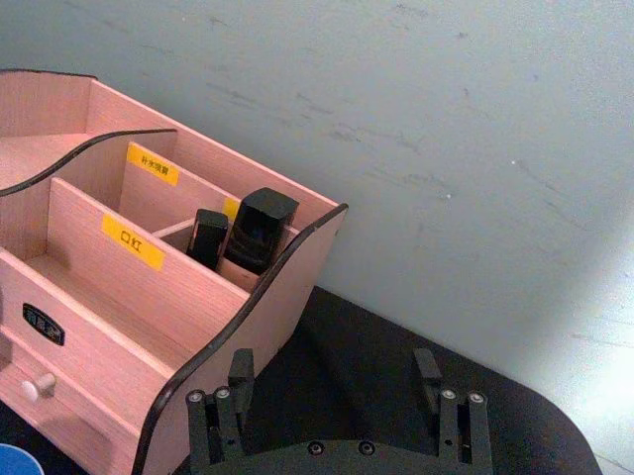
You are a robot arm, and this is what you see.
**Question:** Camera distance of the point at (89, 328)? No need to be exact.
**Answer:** 7 inches.

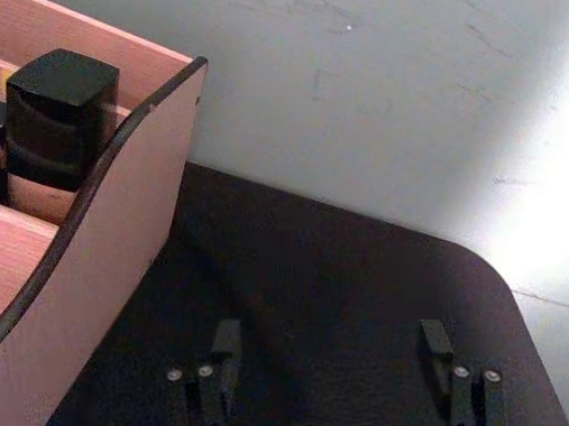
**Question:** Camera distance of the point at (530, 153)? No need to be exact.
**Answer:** 14 inches.

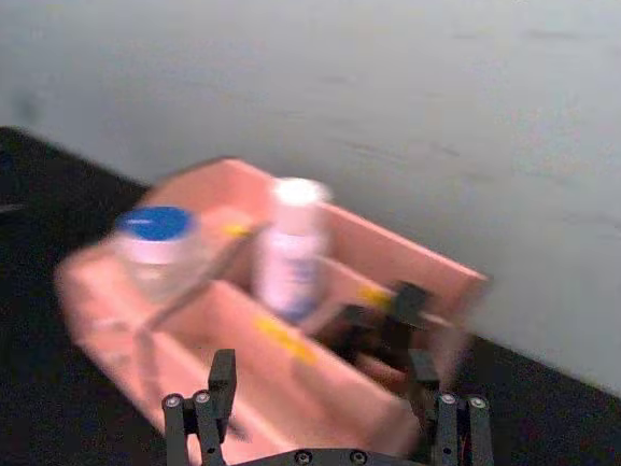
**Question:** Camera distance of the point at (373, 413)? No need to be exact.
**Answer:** 10 inches.

